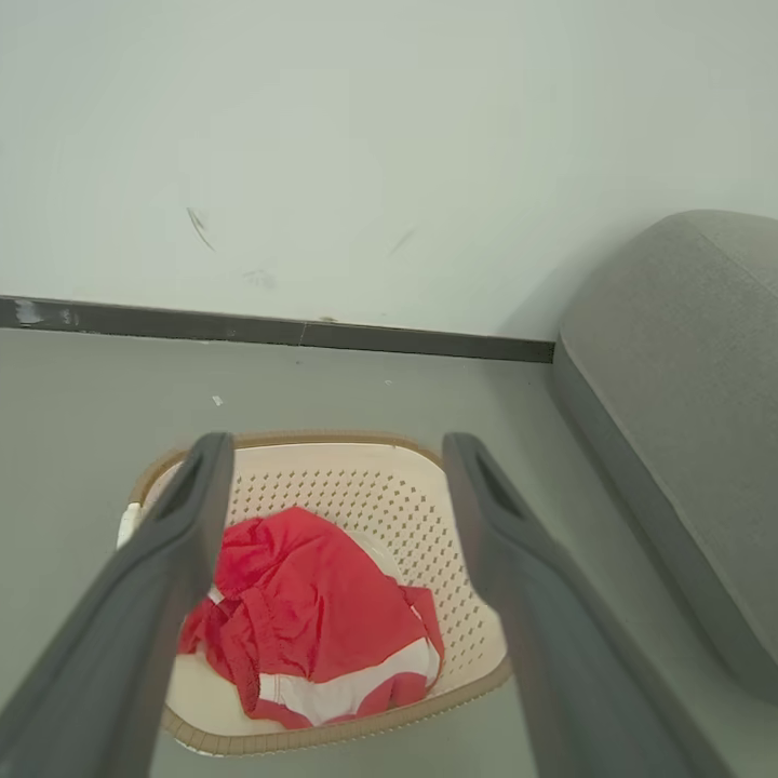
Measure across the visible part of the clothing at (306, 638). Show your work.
Physical size ≈ 16.6 cm
Endpoints: (253, 717), (366, 553)
Apparent size = √((366 − 253)² + (717 − 553)²) = 199 px
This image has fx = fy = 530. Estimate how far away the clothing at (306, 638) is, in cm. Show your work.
Depth = focal length × physical size / apparent size = 530 × 16.6 / 199 = 44.2 cm
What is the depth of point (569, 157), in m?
0.612
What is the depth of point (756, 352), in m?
0.504
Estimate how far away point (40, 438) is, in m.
0.552
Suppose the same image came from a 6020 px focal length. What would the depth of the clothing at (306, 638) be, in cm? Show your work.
Depth = focal length × physical size / apparent size = 6020 × 16.6 / 199 = 502.2 cm
